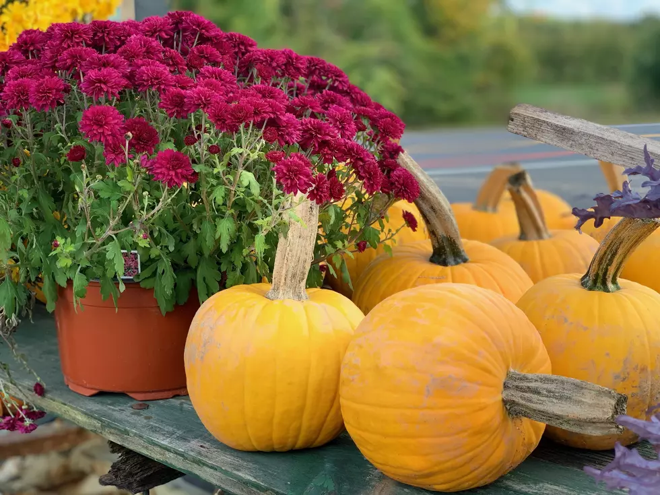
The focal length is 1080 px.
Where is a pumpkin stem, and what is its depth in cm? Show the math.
Pixel: (564, 403)
Opposite edges: (503, 390), (624, 413)
Size in the image = √((624 − 503)² + (413 − 390)²) = 123 px
True size ≈ 12.5 cm
Depth = focal length × true size / size in the image = 1080 × 12.5 / 123 = 109.8 cm
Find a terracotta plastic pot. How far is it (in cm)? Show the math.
Pixel: (122, 343)
Opposite edges: (58, 331), (182, 354)
Size in the image = √((182 − 58)² + (354 − 331)²) = 126 px
True size ≈ 16.3 cm
Depth = focal length × true size / size in the image = 1080 × 16.3 / 126 = 139.7 cm
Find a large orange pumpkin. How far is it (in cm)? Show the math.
Pixel: (271, 353)
Opposite edges: (245, 450), (312, 203)
Size in the image = √((312 − 245)² + (450 − 203)²) = 256 px
True size ≈ 29.1 cm
Depth = focal length × true size / size in the image = 1080 × 29.1 / 256 = 122.8 cm
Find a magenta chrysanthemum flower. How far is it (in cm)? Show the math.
Pixel: (172, 168)
Opposite edges: (145, 162), (196, 176)
Size in the image = √((196 − 145)² + (176 − 162)²) = 53 px
True size ≈ 5.8 cm
Depth = focal length × true size / size in the image = 1080 × 5.8 / 53 = 118.2 cm
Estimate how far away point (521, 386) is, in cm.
113.0
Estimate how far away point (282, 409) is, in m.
1.22
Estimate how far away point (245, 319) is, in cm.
121.9
